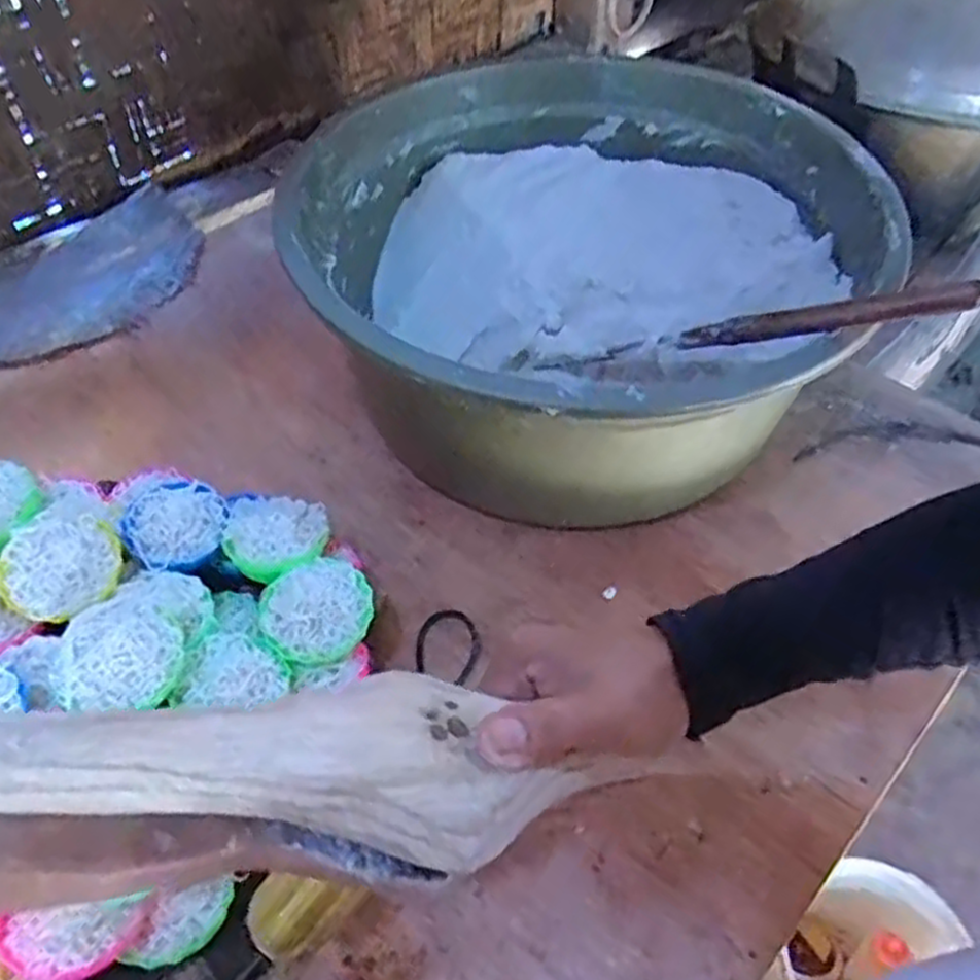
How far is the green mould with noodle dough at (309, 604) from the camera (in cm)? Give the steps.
Edges: (258, 611), (374, 611)
Physical span ~ 6.5 cm
Apparent span = 374 - 258 = 116 px
Focal length ~ 810 px
Depth = focal length * physical span / apparent span = 810 * 6.5 / 116 = 45.4 cm
